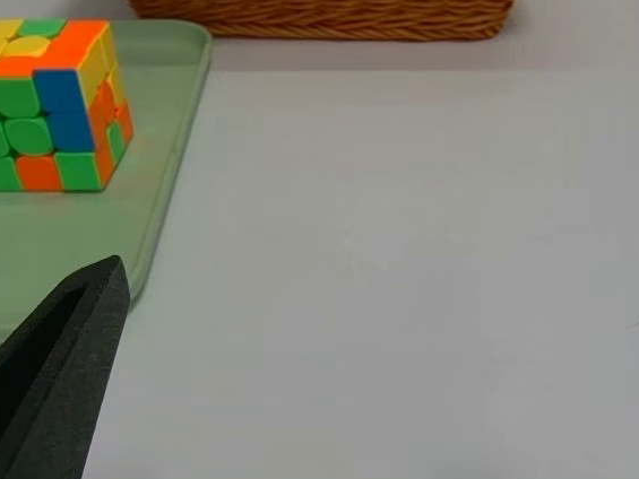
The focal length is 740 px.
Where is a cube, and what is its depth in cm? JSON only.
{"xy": [32, 81], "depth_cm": 28.8}
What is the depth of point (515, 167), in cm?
34.6
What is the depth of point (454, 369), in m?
0.252
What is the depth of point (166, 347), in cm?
26.0
